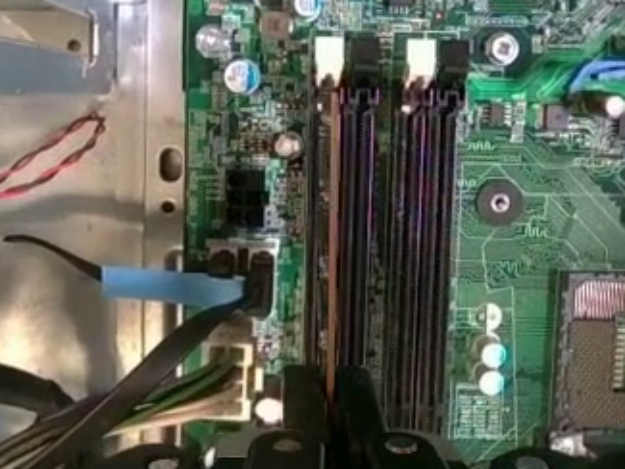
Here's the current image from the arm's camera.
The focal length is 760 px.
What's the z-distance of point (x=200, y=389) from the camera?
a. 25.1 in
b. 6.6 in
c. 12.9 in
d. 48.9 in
b
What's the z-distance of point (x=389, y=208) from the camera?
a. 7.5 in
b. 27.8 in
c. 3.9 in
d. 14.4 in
a
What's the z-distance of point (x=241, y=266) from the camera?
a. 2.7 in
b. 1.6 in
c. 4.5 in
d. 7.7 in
d
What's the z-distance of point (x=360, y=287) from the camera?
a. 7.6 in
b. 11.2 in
a
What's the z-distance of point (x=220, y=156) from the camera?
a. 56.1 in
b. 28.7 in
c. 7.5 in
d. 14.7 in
c
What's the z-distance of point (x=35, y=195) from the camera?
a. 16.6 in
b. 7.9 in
b
